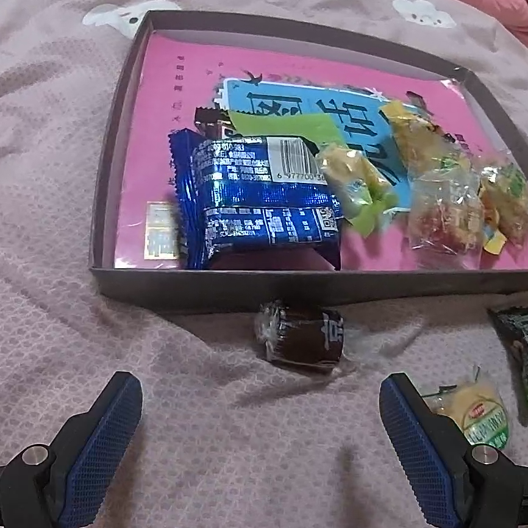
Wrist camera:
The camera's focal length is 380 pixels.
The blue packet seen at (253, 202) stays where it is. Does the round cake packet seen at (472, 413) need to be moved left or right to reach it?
Left
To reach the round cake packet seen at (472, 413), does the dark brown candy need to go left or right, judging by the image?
Right
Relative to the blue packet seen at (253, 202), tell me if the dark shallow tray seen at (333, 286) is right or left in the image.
Right
